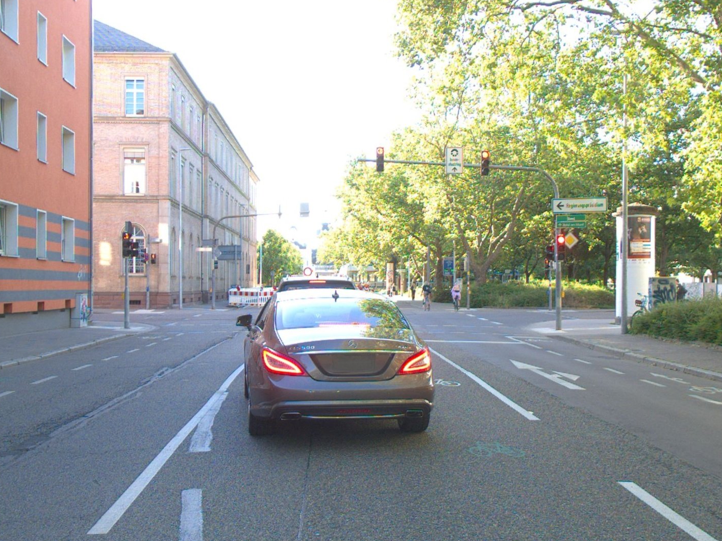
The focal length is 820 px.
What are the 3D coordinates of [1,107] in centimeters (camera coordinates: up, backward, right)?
(418, -2209, -969)

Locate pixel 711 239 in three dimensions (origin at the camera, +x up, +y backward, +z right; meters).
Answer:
(0.81, -22.84, 9.62)

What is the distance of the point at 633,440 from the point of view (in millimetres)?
8292

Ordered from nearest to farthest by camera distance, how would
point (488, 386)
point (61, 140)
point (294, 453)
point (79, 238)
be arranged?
point (294, 453)
point (488, 386)
point (61, 140)
point (79, 238)

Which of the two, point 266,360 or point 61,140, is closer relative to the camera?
point 266,360

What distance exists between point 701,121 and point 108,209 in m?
34.7

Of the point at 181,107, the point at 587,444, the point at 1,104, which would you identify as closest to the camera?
the point at 587,444

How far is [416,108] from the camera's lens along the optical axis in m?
49.5

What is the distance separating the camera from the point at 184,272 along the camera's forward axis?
5137 cm

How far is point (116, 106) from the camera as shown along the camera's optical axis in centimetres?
4582

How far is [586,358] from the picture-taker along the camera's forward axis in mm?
17921

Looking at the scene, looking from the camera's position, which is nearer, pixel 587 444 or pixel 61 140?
pixel 587 444

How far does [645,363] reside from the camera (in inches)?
683

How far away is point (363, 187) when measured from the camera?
2889 inches

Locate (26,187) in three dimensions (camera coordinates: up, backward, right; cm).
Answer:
(221, -2276, -930)

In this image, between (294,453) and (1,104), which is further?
(1,104)

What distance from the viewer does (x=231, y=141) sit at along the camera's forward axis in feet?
237

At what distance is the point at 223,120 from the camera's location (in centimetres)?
6339

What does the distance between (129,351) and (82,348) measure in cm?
159

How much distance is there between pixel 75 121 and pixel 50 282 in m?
5.65

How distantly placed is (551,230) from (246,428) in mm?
55730

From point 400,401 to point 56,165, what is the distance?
20658 millimetres

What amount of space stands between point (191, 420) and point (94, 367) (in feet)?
22.8
